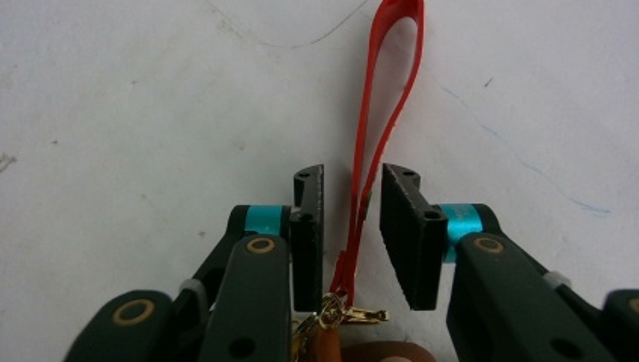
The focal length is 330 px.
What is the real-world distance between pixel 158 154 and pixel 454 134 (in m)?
0.108

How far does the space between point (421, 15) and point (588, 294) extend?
114mm

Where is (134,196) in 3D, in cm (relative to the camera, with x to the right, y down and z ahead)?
(-6.7, 0.6, 11.9)

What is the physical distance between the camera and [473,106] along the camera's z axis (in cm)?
12.0

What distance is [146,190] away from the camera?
11.9 cm

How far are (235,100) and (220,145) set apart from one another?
0.018m

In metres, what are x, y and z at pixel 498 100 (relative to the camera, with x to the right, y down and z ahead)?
(0.066, -0.029, 0.120)

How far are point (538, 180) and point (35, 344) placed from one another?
19.0cm

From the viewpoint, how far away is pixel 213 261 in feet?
0.229

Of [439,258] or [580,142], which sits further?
[580,142]

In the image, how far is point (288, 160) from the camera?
12.0 cm

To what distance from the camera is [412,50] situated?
122 millimetres

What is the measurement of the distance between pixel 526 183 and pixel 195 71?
0.421 feet

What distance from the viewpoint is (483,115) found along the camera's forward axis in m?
0.119

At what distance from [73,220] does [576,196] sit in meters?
0.183

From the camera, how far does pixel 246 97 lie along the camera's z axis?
4.81 inches

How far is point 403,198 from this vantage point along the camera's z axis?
0.080m

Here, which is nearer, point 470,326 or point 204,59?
point 470,326

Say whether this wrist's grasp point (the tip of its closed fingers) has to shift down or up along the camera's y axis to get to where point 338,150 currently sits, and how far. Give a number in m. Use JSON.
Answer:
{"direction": "up", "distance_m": 0.018}

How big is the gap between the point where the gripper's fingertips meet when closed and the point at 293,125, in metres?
0.034

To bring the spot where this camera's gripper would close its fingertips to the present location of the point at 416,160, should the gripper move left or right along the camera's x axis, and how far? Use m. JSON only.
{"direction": "right", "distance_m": 0.027}

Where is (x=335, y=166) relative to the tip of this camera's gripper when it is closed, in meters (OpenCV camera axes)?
(-0.003, -0.012, 0.007)

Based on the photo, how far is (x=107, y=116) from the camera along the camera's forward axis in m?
0.123

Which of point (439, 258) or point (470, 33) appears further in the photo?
point (470, 33)

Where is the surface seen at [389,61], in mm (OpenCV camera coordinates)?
(26, -45, 123)
